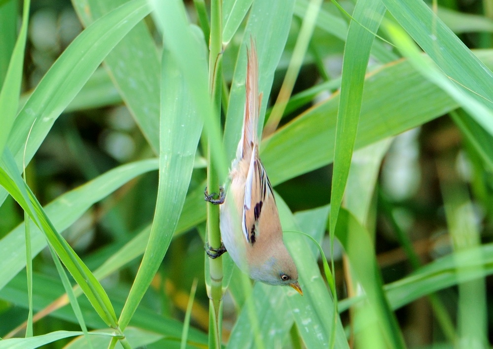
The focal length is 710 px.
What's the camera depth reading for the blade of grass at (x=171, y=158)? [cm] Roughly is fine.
Estimated at 38 cm.
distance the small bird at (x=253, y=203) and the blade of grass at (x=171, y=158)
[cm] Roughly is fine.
10 cm
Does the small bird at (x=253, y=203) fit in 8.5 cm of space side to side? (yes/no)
yes
